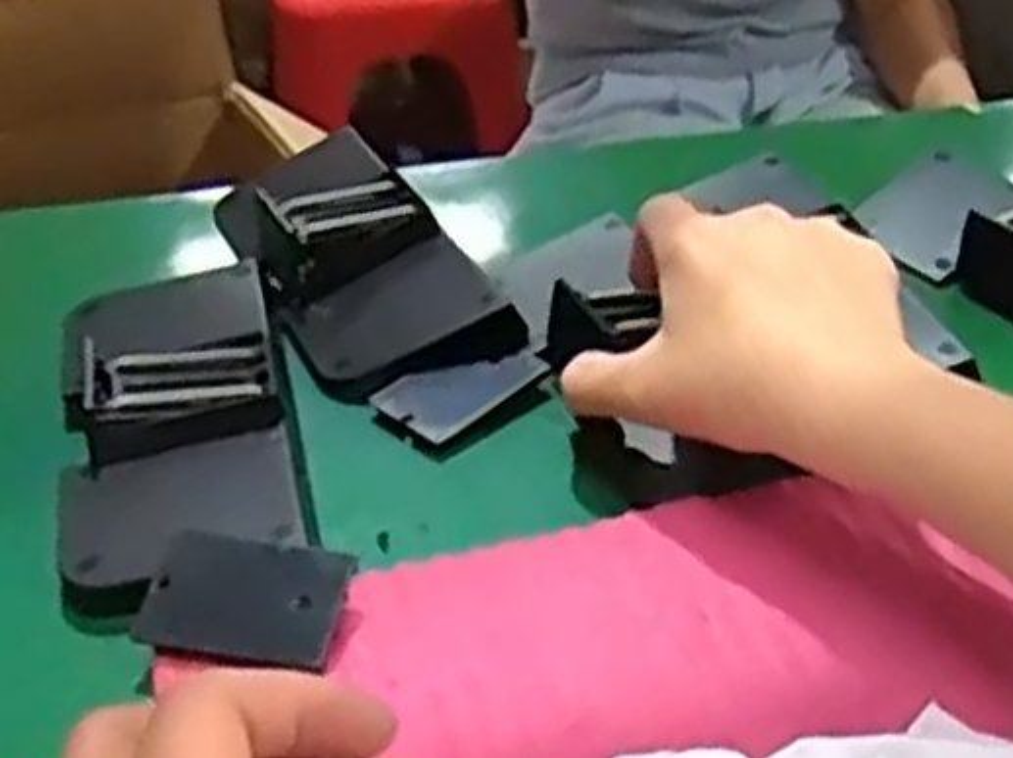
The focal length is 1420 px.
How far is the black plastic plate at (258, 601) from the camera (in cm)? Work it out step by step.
Edges: (148, 589), (341, 617)
True size ≈ 5.5 cm
Size in pixels = √((341 - 148)² + (617 - 589)²) = 195 px
Distance = focal length × true size / size in pixels = 1420 × 5.5 / 195 = 40.1 cm
